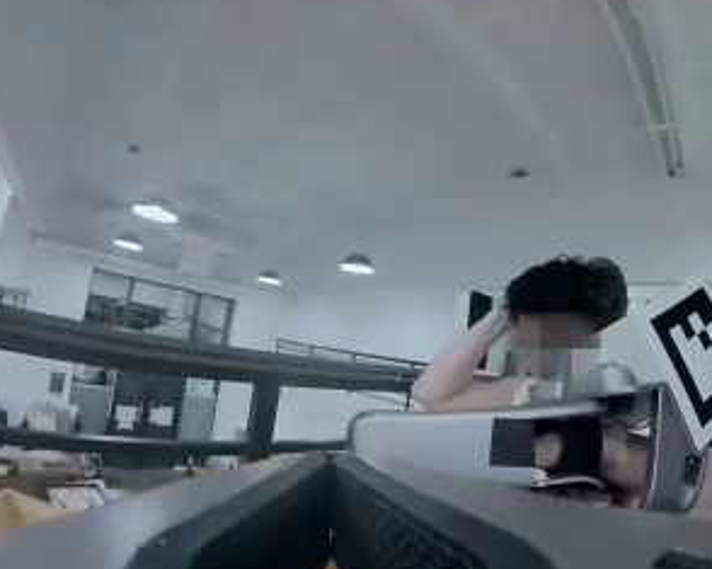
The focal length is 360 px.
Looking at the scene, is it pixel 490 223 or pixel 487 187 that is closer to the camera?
pixel 487 187

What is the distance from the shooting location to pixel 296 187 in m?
4.383

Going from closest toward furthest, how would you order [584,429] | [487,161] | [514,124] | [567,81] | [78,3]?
[584,429]
[78,3]
[567,81]
[514,124]
[487,161]

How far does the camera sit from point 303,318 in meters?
6.376

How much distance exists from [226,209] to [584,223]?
16.177 feet

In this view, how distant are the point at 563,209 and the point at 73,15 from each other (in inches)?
214.90

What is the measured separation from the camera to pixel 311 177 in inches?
164.73

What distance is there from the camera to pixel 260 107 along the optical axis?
10.608 feet

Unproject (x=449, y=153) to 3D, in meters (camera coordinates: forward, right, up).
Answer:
(3.651, 0.983, 1.364)

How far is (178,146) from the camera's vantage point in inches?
146.18

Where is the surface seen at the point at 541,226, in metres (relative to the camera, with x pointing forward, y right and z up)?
(4.648, 2.506, 0.774)

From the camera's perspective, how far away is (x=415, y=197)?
437.5 cm

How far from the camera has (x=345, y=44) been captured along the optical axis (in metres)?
2.584

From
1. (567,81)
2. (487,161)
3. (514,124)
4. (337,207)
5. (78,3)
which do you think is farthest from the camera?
(337,207)

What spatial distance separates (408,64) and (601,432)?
3212 mm

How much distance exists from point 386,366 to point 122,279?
624.1 centimetres

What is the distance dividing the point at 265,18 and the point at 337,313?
4.757m

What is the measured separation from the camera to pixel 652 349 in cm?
12.6

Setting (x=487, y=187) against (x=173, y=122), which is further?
(x=487, y=187)

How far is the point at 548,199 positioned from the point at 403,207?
5.910ft

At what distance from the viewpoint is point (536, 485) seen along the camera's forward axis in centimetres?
12.6

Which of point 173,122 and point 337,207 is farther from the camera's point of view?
point 337,207

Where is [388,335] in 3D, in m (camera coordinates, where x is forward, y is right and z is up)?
(6.025, 0.544, -0.846)
